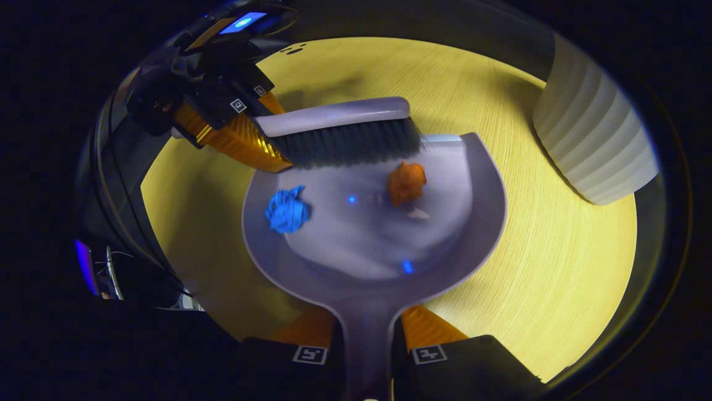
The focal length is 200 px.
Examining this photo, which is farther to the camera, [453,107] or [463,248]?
[453,107]

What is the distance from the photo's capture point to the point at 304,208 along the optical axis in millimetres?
165

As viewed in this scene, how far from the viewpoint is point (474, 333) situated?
0.097 metres

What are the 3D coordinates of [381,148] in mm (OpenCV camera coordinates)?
(20, -50, 158)

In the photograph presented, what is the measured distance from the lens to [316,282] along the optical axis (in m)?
0.135

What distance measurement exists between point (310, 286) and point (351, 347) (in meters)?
0.061

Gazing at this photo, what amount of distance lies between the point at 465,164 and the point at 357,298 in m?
0.151

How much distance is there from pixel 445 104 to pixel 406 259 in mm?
200

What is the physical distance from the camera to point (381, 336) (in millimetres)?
85

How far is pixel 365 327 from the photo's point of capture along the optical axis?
0.302 feet

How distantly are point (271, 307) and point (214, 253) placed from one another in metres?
0.103

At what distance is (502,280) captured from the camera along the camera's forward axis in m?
0.110

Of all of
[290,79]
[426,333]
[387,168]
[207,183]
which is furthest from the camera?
[290,79]

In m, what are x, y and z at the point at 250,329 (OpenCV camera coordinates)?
(-0.111, 0.145, 0.137)

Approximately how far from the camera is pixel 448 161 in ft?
0.514

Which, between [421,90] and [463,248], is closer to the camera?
[463,248]

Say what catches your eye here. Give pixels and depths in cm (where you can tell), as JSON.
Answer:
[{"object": "bin", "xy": [594, 145]}, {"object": "orange paper wad", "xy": [406, 182], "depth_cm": 14.9}, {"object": "lilac dustpan", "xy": [372, 231], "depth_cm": 15.2}, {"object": "blue paper wad", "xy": [287, 210], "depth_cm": 16.3}]

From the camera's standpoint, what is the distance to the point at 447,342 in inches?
2.49
